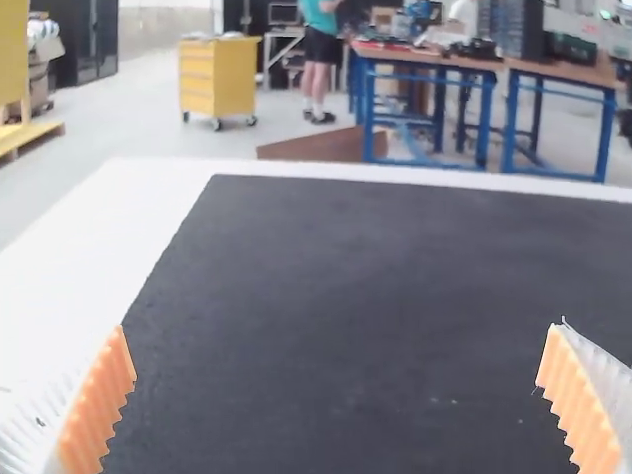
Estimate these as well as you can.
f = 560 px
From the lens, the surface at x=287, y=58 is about 7511 mm away.
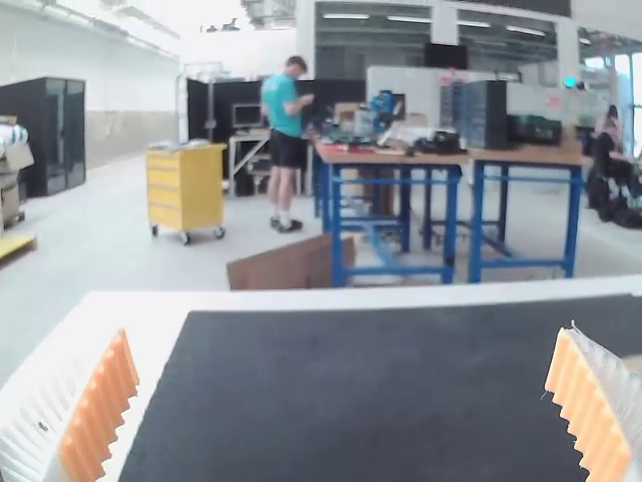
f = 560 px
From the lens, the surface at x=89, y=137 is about 8297 mm away.
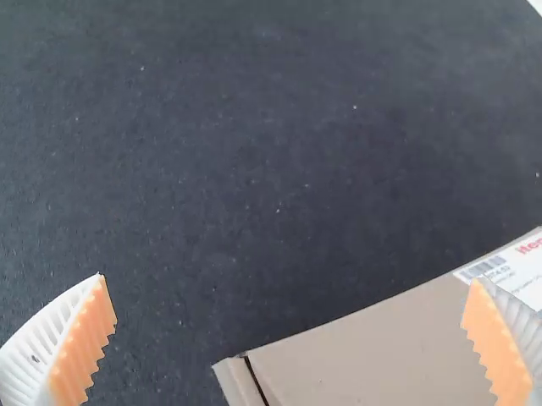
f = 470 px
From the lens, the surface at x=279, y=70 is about 327 mm away.
